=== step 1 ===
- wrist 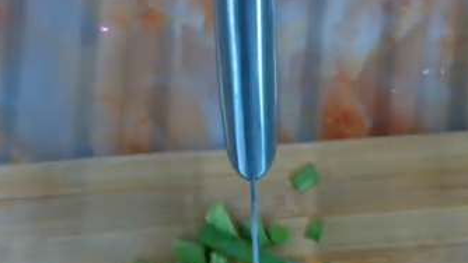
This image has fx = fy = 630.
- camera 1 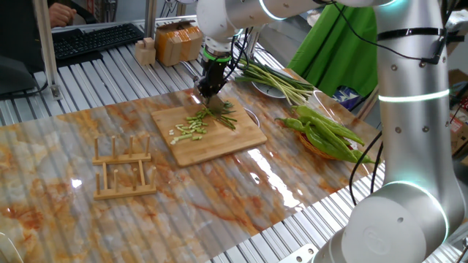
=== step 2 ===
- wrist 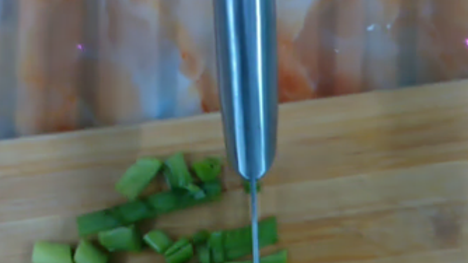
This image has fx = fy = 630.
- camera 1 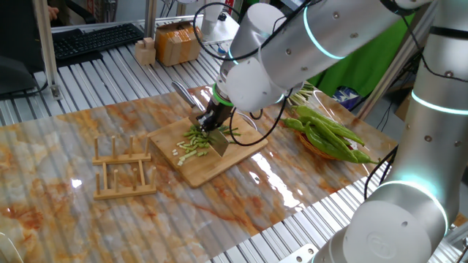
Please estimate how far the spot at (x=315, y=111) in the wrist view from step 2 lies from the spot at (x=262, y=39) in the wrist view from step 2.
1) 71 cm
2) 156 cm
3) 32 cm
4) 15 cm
4
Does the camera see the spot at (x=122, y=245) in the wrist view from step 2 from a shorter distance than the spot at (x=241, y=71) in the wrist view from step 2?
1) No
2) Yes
1
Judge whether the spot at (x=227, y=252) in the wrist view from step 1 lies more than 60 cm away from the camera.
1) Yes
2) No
2
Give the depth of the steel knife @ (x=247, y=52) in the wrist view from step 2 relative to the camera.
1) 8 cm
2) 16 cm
2
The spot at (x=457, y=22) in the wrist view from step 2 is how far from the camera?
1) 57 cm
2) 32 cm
2
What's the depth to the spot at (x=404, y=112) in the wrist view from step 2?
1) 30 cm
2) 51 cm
1
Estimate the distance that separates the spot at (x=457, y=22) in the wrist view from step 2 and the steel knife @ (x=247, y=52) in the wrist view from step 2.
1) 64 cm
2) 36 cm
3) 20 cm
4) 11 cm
3
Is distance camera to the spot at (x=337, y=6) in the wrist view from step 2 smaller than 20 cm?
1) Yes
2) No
2
